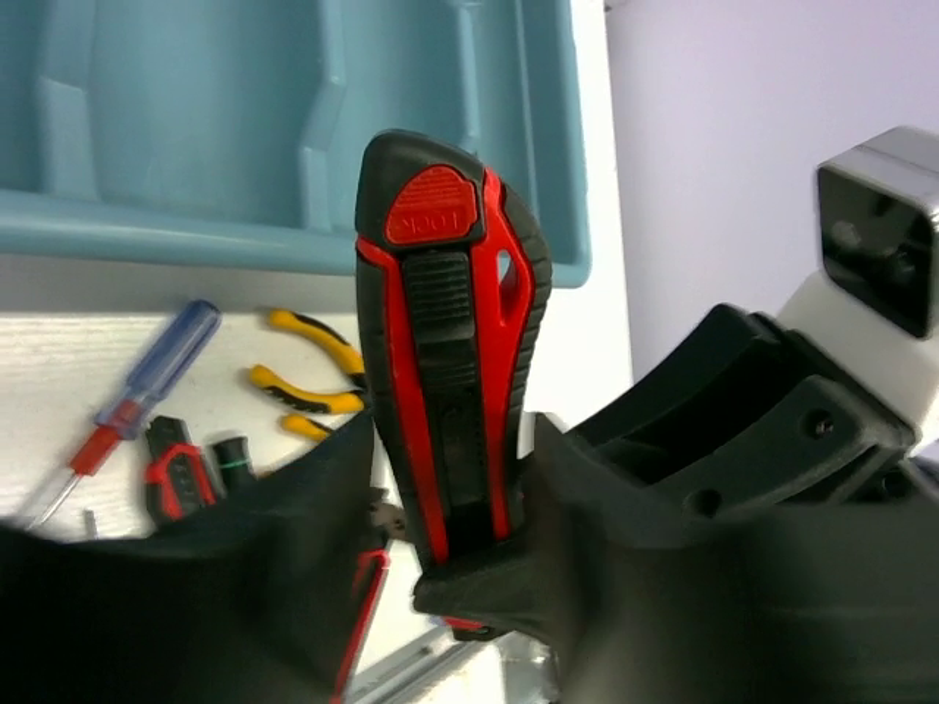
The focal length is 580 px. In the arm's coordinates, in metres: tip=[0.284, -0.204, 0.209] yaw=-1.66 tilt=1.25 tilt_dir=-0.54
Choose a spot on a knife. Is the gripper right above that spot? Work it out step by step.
Knife: pixel (440, 323)
Going straight down, the gripper lands at: (127, 431)
Gap right in the image ≈ -0.032 m (as if seen from straight overhead; perspective puts the point's pixel right of the landing spot)
Gap up in the image ≈ 0.018 m
Image right, in the arm's axes = (cos(yaw), sin(yaw)) = (cos(-1.66), sin(-1.66)) = (-0.089, -0.996)
Image up, in the arm's axes = (-sin(yaw), cos(yaw)) = (0.996, -0.089)
Move = gap right * image right + gap up * image up = -0.032 * (-0.089, -0.996) + 0.018 * (0.996, -0.089) = (0.021, 0.030) m
Target = tip + move = (0.284, -0.204) + (0.021, 0.030) = (0.305, -0.174) m
Length of the move = sqrt(0.021^2 + 0.030^2) = 0.037 m
Lined up (within 0.02 m)? 0.037 >= 0.02, so no
